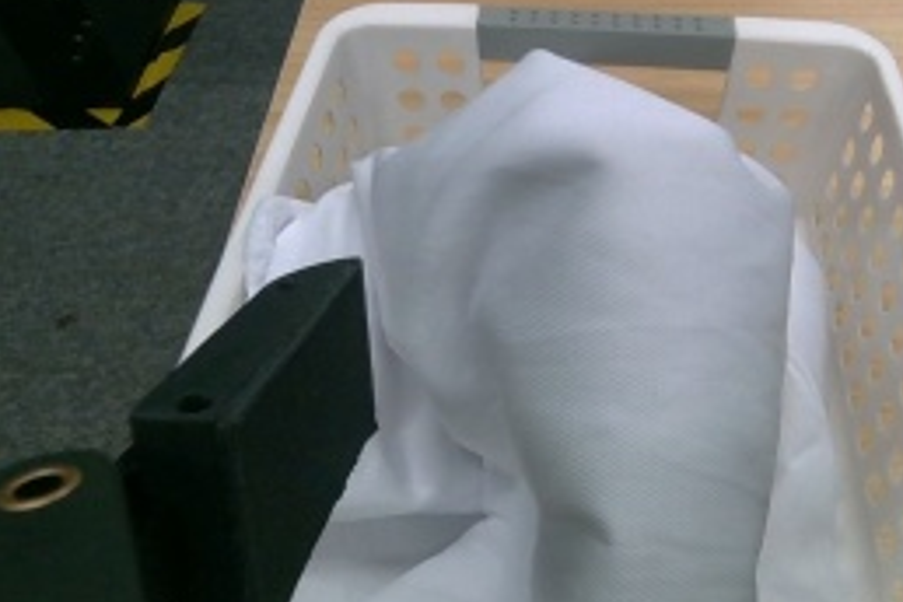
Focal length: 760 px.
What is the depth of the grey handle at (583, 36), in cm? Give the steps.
Actual size ≈ 7.9 cm
Edge pixels: (477, 32), (732, 43)
Apparent size = √((732 − 477)² + (43 − 32)²) = 255 px
Distance = focal length × actual size / apparent size = 760 × 7.9 / 255 = 23.5 cm
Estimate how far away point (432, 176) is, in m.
0.15
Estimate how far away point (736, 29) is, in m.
0.23
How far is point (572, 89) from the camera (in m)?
0.14
